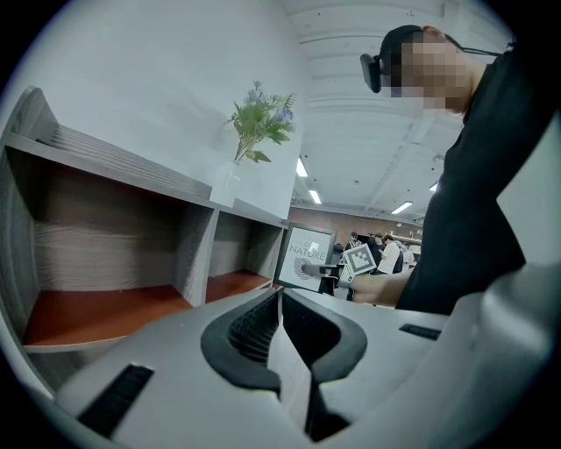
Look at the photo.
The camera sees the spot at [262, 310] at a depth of 8 centimeters.
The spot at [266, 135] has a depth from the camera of 28 centimeters.
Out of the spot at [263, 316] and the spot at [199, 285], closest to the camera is the spot at [263, 316].
